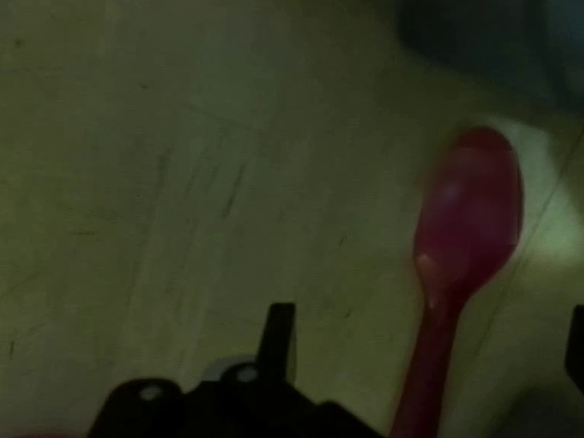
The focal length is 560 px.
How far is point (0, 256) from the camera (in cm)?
15.2
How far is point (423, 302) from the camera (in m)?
0.18
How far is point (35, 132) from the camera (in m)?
0.14
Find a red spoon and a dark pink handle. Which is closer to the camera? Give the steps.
Red spoon: at (469, 225), depth: about 16.3 cm
Dark pink handle: at (422, 397), depth: about 19.4 cm
Comparison: 16.3 < 19.4
Closer: red spoon
